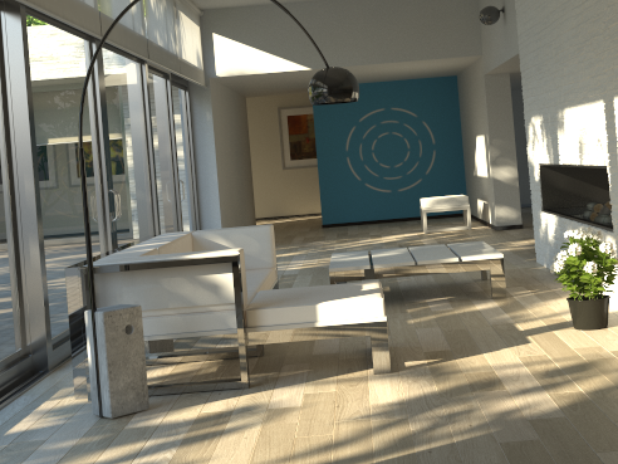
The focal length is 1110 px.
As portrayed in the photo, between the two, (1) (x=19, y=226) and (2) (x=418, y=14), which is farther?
(2) (x=418, y=14)

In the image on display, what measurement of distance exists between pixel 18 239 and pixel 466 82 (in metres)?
10.5

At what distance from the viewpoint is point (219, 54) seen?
1386 centimetres

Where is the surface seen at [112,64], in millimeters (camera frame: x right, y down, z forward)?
(-1552, -1322, 8798)

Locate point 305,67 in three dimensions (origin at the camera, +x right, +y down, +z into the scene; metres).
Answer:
(-0.04, -2.06, 13.82)

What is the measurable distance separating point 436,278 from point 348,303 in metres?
3.93

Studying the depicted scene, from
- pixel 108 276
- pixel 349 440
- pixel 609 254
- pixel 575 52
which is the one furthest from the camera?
pixel 575 52

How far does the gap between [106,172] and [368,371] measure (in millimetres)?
3290

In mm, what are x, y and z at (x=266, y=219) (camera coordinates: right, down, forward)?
(-796, -247, 21281)

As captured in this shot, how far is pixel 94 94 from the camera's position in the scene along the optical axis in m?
8.09

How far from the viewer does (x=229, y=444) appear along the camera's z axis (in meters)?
4.39

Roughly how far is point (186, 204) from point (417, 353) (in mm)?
7691

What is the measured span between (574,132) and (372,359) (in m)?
2.72

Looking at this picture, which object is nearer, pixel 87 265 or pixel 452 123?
pixel 87 265

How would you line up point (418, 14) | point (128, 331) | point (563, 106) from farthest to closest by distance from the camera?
1. point (418, 14)
2. point (563, 106)
3. point (128, 331)

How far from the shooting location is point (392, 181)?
17.3 metres

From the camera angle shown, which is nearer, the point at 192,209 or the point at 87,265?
the point at 87,265

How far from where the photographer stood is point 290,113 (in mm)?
21128

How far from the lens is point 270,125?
69.4 feet

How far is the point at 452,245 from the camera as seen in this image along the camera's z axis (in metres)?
8.76

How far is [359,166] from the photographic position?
17311mm

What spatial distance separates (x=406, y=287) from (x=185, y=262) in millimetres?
3760

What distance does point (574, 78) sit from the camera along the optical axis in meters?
7.50
